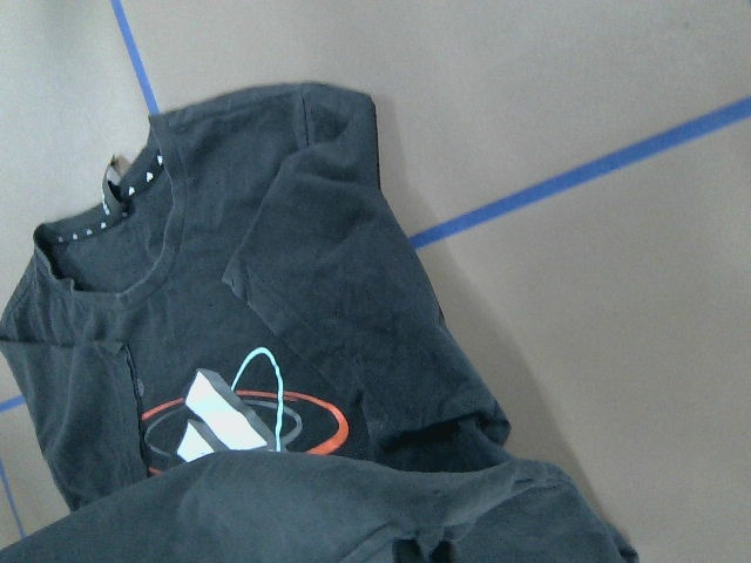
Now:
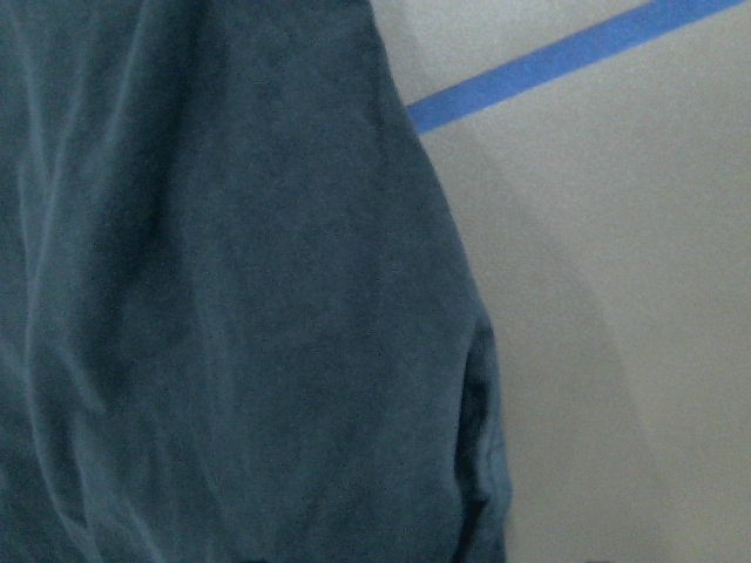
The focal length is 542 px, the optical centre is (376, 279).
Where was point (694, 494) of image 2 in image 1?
[591, 400]
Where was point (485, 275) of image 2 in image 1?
[492, 297]
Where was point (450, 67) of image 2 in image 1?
[473, 198]
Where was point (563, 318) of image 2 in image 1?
[529, 318]
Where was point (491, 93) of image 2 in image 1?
[492, 210]
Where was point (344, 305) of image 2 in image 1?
[426, 311]
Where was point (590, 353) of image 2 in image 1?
[542, 334]
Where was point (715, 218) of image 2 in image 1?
[597, 272]
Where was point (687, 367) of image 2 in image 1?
[586, 341]
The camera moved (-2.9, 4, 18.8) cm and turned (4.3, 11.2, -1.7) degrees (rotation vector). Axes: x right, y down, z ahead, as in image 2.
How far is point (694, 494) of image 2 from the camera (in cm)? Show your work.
In image 1: (591, 400)
Lens distortion: small
Corrected for the turn = (591, 400) rotated by (-4.3, -11.2, 1.7) degrees = (475, 440)
Shift in x = 475 - 694 = -219 px
Pixels from centre = 475 - 376 = 99 px
Depth = (focal length · move right - pixels from centre · move ahead) / shift = (542 · (-2.9) - 99 · 18.8) / (-219) = (-1571.8 - 1861.2) / (-219) = -3433 / (-219) = 15.7 cm
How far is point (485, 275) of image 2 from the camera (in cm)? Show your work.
In image 1: (492, 297)
Lens distortion: small
Corrected for the turn = (492, 297) rotated by (-4.3, -11.2, 1.7) degrees = (383, 339)
Shift in x = 383 - 485 = -102 px
Pixels from centre = 383 - 376 = 7 px
Depth = (focal length · move right - pixels from centre · move ahead) / shift = (542 · (-2.9) - 7 · 18.8) / (-102) = (-1571.8 - 131.6) / (-102) = -1703.4 / (-102) = 16.7 cm
